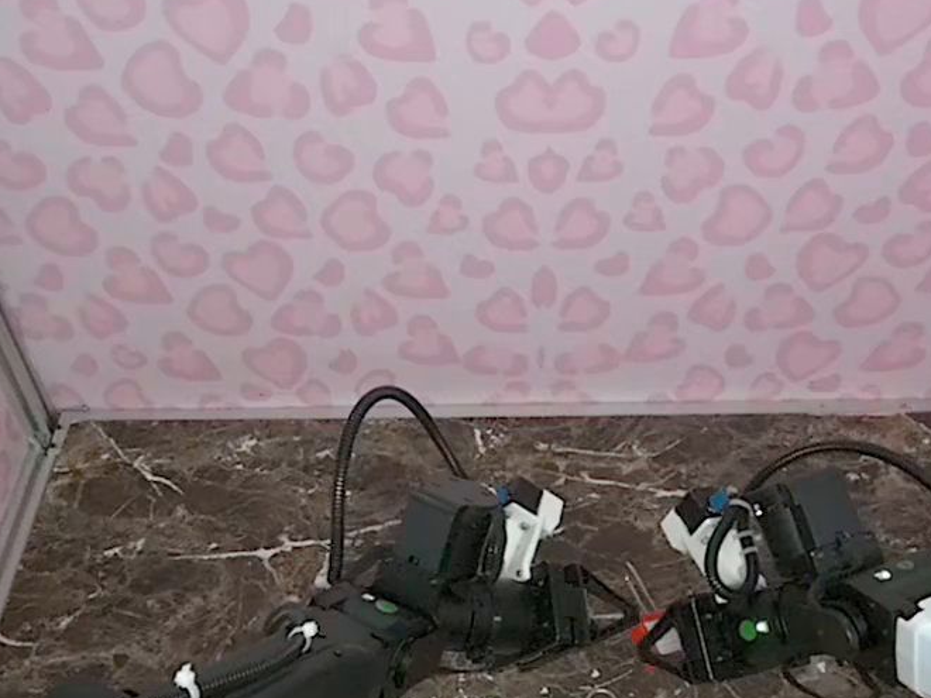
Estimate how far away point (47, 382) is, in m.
1.237
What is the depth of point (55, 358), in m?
1.202
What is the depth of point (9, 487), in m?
1.227
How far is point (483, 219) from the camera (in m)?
1.077
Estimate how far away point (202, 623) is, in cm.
105.0
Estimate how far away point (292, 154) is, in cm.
101.7
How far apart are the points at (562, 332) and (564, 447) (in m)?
0.130
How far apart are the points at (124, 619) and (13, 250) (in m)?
0.403
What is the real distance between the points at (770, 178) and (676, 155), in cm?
9.8
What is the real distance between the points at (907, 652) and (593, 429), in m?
0.636
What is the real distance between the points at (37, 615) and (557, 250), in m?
0.649
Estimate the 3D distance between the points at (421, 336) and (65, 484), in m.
0.428
